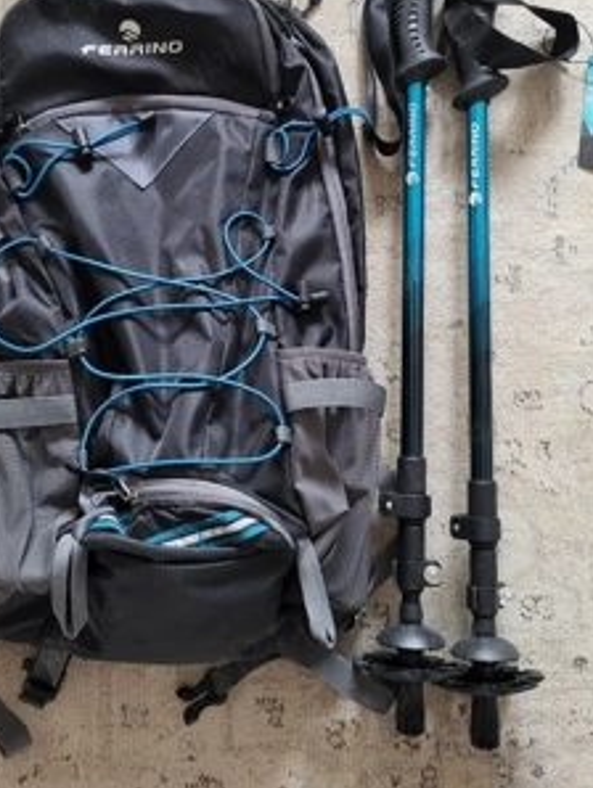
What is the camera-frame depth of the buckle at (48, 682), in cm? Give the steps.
Edge pixels: (51, 648), (32, 706)
Real size across the line of sight ≈ 4.8 cm
Size in pixels = √((51 − 32)² + (706 − 648)²) = 61 px
Focal length ≈ 790 px
Depth = focal length × real size ÷ size in pixels = 790 × 4.8 ÷ 61 = 62.2 cm
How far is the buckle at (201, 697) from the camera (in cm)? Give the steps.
Edge pixels: (182, 718), (227, 693)
Real size across the line of sight ≈ 4.0 cm
Size in pixels = √((227 − 182)² + (718 − 693)²) = 51 px
Depth = focal length × real size ÷ size in pixels = 790 × 4.0 ÷ 51 = 62.0 cm
